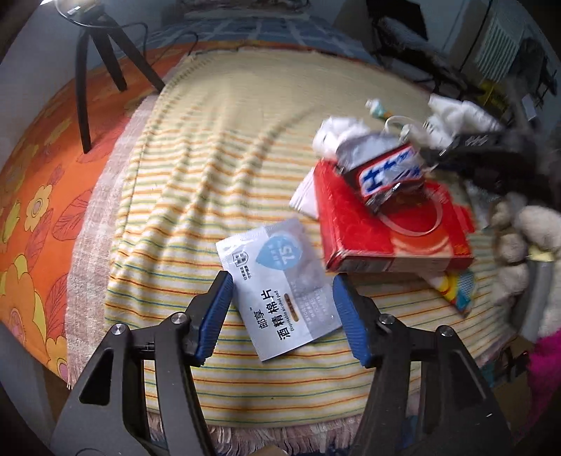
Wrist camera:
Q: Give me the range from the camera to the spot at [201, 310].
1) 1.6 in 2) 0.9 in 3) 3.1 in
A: 3
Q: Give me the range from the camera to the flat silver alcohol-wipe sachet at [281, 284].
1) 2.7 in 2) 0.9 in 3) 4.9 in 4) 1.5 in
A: 3
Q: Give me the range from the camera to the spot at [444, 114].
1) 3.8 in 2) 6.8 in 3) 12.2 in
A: 2
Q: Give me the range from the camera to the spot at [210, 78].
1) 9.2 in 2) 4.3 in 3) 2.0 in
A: 1
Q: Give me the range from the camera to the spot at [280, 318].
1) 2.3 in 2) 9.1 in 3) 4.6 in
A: 3
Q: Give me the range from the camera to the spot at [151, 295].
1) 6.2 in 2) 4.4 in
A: 2
